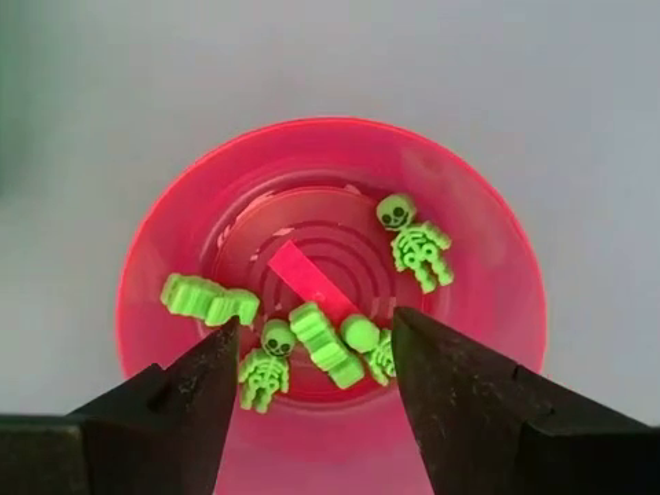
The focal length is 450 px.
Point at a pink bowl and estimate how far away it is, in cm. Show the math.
Location: (165, 235)
Edge pixels: (117, 306), (545, 306)
Size in the image = 545 − 117 = 428 px
Physical size ≈ 11.6 cm
Depth = focal length × physical size / size in the image = 450 × 11.6 / 428 = 12.2 cm
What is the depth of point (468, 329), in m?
0.146
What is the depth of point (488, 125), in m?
0.156
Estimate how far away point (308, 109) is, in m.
0.158
